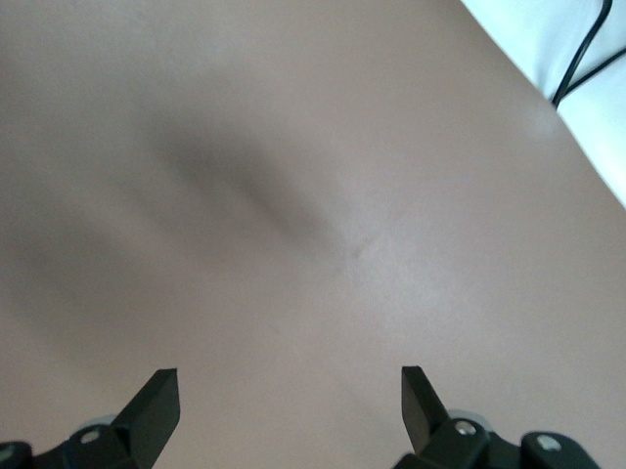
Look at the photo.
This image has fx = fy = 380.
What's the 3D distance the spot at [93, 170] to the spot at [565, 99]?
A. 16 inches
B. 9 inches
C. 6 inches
A
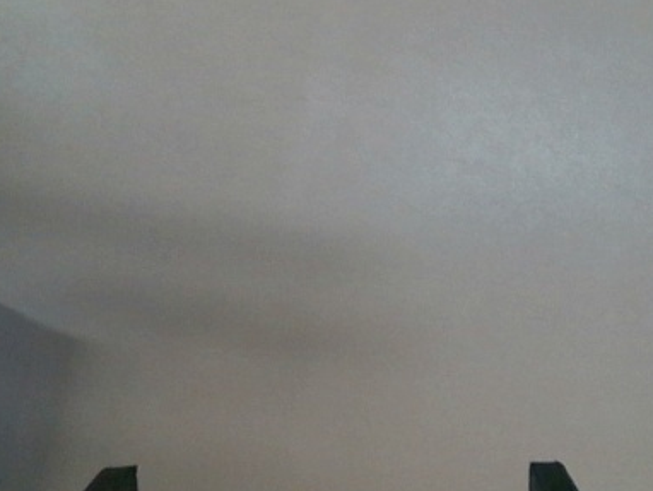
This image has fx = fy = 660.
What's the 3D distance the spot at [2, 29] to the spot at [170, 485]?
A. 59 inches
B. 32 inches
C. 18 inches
C
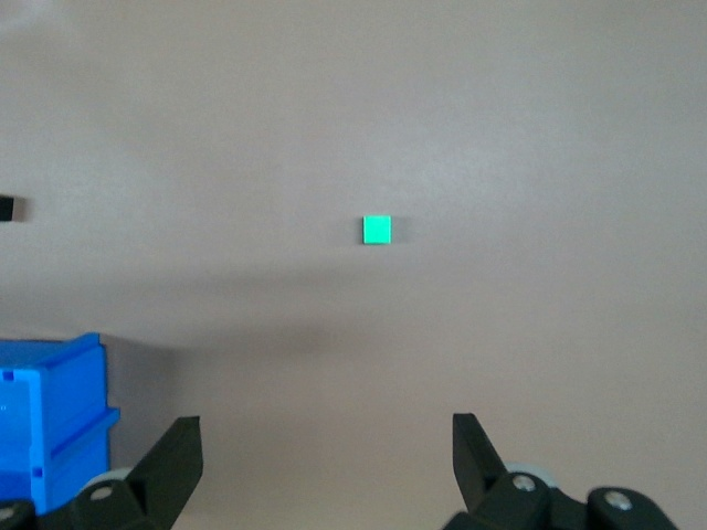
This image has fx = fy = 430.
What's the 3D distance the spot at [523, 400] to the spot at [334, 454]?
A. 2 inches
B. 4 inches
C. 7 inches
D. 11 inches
D
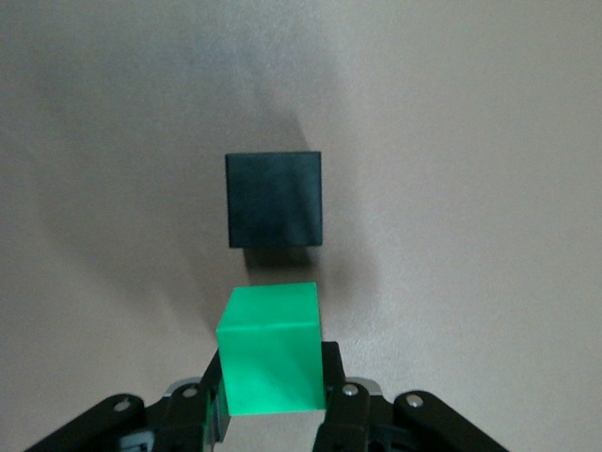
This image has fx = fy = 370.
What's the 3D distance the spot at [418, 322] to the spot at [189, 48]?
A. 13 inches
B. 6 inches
B
